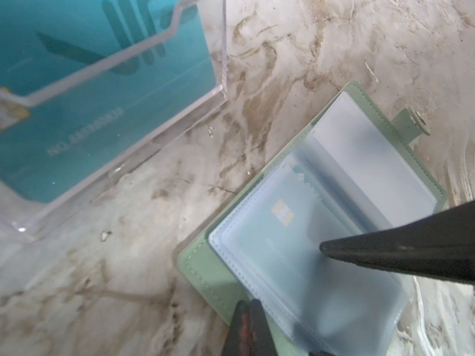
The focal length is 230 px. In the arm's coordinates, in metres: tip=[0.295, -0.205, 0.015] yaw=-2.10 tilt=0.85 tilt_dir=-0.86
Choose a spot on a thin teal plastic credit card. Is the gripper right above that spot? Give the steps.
Thin teal plastic credit card: at (19, 27)
Going straight down, the gripper lands at: (239, 315)
Offset right in the image ≈ -0.076 m
Offset up in the image ≈ 0.074 m
Image right, in the arm's axes = (cos(yaw), sin(yaw)) = (cos(-2.10), sin(-2.10)) = (-0.505, -0.863)
Image up, in the arm's axes = (-sin(yaw), cos(yaw)) = (0.863, -0.505)
Move = offset right × image right + offset up × image up = -0.076 × (-0.505, -0.863) + 0.074 × (0.863, -0.505) = (0.102, 0.028) m
Goal = tip + move = (0.295, -0.205) + (0.102, 0.028) = (0.397, -0.177) m
Length of the move = √(0.102² + 0.028²) = 0.106 m
Lined up (within 0.02 m)? 0.106 ≥ 0.02, so no
